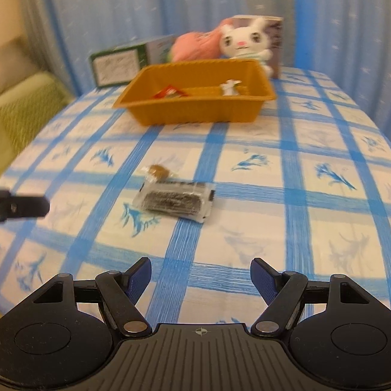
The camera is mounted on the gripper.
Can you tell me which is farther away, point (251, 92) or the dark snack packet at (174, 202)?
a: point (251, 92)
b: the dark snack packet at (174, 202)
a
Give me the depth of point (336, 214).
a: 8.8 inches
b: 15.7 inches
a
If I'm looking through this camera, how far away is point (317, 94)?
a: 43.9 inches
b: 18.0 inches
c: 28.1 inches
b
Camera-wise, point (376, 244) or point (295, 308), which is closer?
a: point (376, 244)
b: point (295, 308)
b
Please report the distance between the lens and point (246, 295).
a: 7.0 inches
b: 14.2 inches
a
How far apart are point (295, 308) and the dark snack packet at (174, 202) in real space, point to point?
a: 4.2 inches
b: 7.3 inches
b
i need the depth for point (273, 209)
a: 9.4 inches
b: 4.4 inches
a
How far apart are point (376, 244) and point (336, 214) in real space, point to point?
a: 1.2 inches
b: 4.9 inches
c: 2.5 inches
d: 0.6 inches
c
